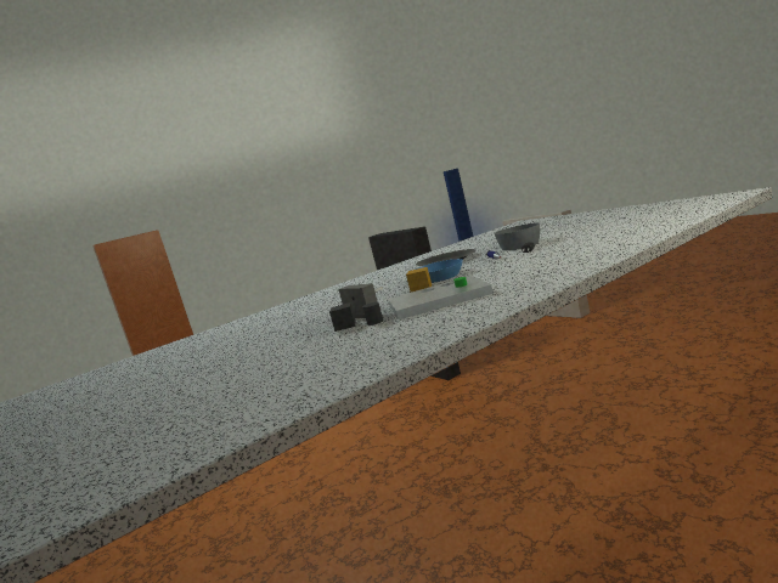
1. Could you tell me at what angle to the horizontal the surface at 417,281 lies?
Roughly 90°
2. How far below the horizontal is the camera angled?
Roughly 10°
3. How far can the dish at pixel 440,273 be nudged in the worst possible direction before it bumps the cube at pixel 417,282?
Roughly 1.4 cm
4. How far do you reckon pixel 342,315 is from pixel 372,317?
Roughly 6.5 cm
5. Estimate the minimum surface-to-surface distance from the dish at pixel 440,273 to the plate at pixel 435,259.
Roughly 7.1 cm
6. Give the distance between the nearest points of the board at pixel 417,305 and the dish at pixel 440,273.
Roughly 11.5 cm
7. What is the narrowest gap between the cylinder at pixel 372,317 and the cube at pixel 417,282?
Roughly 19.1 cm
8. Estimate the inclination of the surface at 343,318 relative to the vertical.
Roughly 0°
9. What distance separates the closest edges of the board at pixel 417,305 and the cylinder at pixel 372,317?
Roughly 2.6 cm
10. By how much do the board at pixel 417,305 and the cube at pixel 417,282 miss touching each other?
Roughly 6.3 cm
